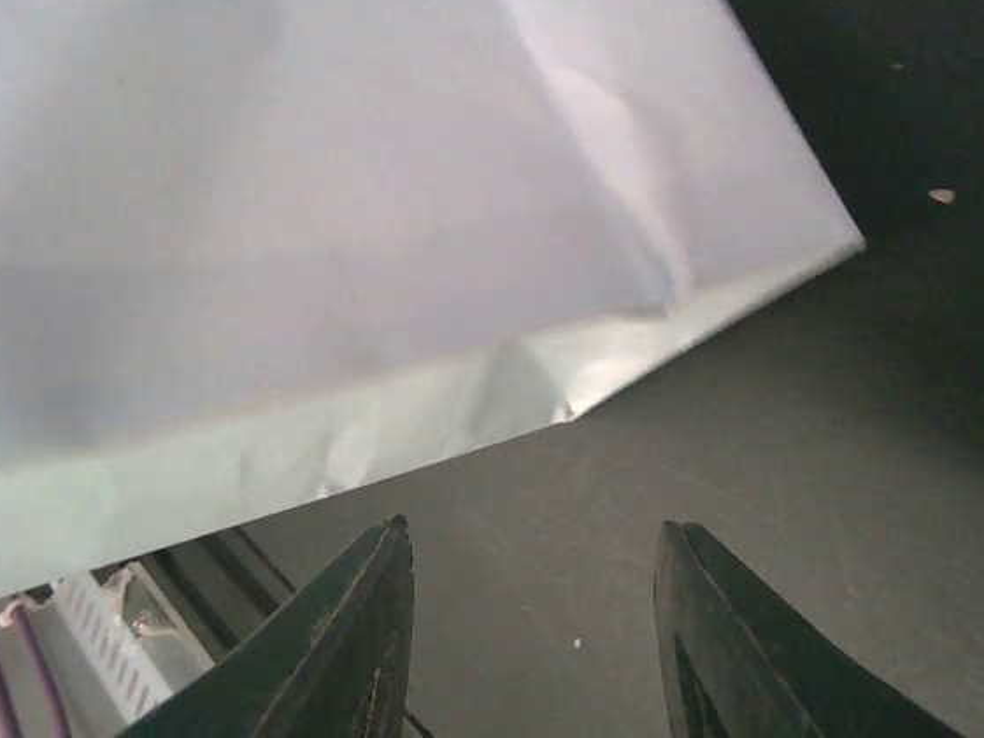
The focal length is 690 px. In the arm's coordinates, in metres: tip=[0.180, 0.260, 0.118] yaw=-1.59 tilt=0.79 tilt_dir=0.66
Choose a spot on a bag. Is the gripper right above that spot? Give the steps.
Bag: at (518, 128)
Spot straight below the gripper: (748, 484)
Offset right in the image ≈ -0.009 m
Offset up in the image ≈ 0.069 m
Image right, in the arm's axes = (cos(yaw), sin(yaw)) = (cos(-1.59), sin(-1.59)) = (-0.019, -1.000)
Image up, in the arm's axes = (-sin(yaw), cos(yaw)) = (1.000, -0.019)
Move = offset right * image right + offset up * image up = -0.009 * (-0.019, -1.000) + 0.069 * (1.000, -0.019) = (0.069, 0.008) m
Target = tip + move = (0.180, 0.260) + (0.069, 0.008) = (0.249, 0.268) m
Distance to move = sqrt(0.069^2 + 0.008^2) = 0.069 m
Lined up (within 0.02 m)? 0.069 >= 0.02, so no
